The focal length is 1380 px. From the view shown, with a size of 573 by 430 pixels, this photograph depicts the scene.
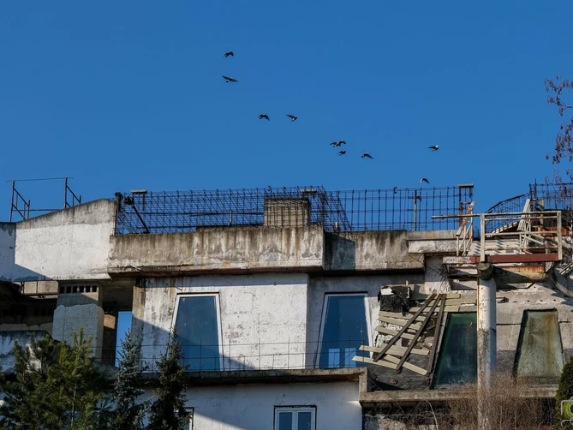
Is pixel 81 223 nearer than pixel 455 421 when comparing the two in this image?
No

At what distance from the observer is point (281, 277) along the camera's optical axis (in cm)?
3556

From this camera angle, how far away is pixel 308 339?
34670 millimetres

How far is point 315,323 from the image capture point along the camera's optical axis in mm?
35194

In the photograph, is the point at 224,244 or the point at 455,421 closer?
the point at 455,421

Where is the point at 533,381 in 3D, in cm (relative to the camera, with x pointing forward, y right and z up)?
(3087, 556, -376)

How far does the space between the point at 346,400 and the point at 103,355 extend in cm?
826

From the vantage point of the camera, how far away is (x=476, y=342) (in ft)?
105

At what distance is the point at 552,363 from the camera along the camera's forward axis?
31666 millimetres

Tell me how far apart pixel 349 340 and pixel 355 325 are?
0.44 metres

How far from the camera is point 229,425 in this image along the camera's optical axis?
3274 cm

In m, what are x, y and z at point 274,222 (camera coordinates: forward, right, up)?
(36.65, -0.32, -0.19)

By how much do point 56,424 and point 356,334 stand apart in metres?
9.95

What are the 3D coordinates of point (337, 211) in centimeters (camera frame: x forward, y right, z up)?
(3691, 138, 10)

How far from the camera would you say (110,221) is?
121ft

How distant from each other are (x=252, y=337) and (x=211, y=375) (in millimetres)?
2303

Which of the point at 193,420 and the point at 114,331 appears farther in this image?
the point at 114,331

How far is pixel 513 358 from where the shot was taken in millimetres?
32051

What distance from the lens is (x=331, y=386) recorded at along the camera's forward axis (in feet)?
107

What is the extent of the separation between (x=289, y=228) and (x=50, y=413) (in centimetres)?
1037

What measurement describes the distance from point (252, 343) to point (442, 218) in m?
5.81
